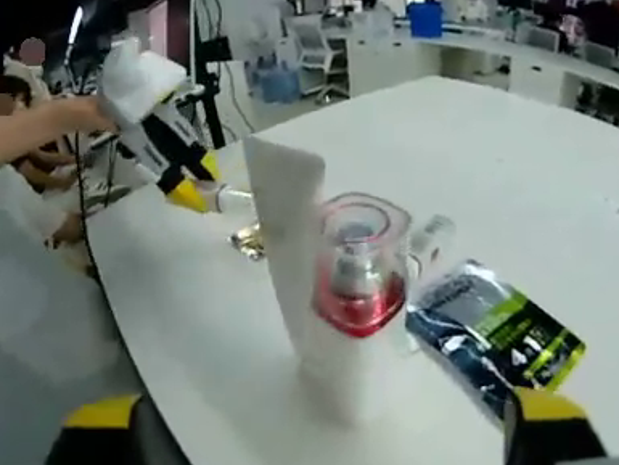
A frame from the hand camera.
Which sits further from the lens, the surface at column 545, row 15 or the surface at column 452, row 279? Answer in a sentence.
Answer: Of the surface at column 452, row 279 and the surface at column 545, row 15, the more remote from the camera is the surface at column 545, row 15.
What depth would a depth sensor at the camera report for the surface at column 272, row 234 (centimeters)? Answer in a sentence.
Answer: From where the picture was taken, the surface at column 272, row 234 is about 17.9 cm away.
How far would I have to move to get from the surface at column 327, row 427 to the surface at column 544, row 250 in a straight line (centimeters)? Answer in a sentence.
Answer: The real-world distance between the surface at column 327, row 427 and the surface at column 544, row 250 is approximately 30.5 cm.
